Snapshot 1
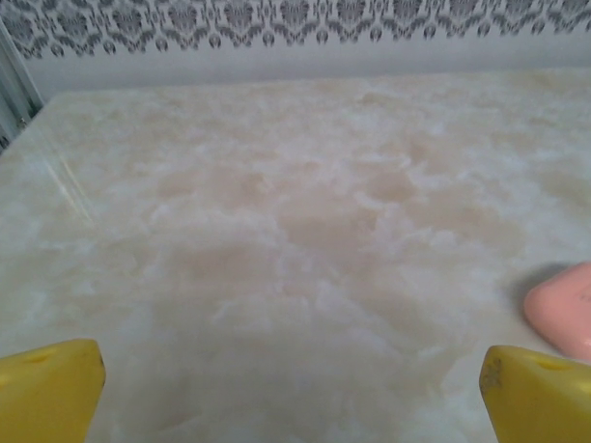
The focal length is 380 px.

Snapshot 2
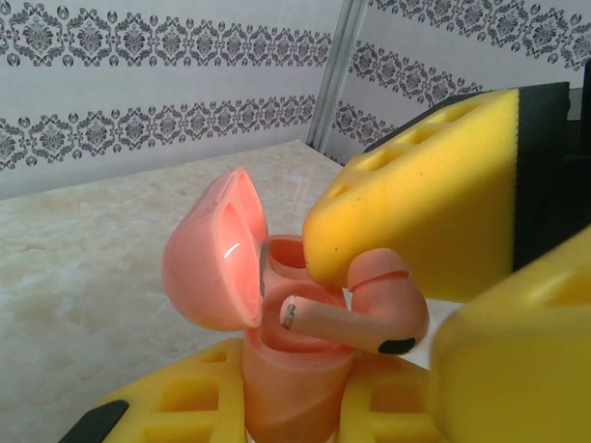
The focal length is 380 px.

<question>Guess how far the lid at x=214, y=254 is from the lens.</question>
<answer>Around 5.9cm.</answer>
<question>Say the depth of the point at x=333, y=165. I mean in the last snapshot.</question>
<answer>82.9cm or so.</answer>
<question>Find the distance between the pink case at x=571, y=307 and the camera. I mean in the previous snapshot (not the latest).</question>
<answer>Maybe 19.6cm.</answer>
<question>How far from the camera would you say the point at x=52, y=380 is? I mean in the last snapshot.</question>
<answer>32.4cm, roughly.</answer>
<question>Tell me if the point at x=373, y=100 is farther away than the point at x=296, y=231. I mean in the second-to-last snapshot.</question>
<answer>yes</answer>
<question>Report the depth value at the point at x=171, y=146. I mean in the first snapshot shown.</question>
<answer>Its depth is about 35.0cm.</answer>
